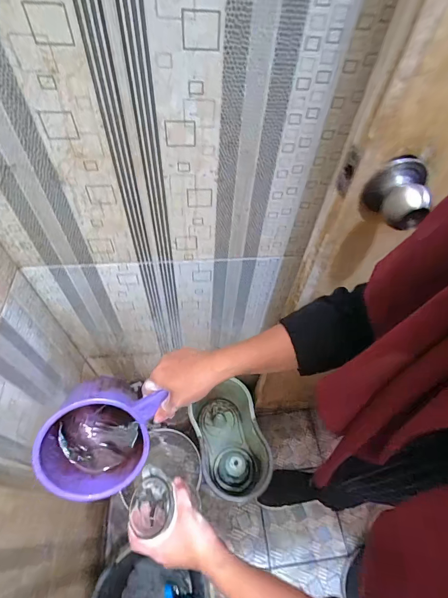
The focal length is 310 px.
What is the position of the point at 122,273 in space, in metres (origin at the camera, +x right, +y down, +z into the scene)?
(-0.201, -0.052, 0.613)

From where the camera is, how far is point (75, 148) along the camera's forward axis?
406 mm

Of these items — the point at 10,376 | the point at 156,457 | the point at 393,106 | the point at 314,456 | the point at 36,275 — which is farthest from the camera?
the point at 314,456

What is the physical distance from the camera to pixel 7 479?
1.636ft

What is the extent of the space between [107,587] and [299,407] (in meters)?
0.781

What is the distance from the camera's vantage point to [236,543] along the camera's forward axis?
3.181 feet

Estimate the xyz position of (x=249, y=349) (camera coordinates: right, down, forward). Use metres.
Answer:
(0.031, 0.064, 0.385)

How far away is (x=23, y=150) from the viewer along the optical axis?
403mm

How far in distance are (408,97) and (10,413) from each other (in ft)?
2.301

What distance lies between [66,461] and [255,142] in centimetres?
52.1

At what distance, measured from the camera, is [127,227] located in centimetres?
52.4

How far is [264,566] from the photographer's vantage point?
0.942m

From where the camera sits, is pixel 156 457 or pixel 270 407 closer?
pixel 156 457

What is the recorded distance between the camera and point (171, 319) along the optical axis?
761 millimetres

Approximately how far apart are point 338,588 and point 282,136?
3.973 feet

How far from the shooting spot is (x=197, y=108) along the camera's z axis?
1.244 feet

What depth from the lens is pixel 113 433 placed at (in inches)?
18.54

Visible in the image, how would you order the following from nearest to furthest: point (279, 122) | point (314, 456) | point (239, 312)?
point (279, 122) < point (239, 312) < point (314, 456)

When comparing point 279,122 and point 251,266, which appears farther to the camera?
point 251,266

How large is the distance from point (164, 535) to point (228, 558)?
89 millimetres

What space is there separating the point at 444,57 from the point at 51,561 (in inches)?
39.06

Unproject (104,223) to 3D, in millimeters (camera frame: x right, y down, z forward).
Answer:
(-197, -125, 510)

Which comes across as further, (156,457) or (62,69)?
(156,457)
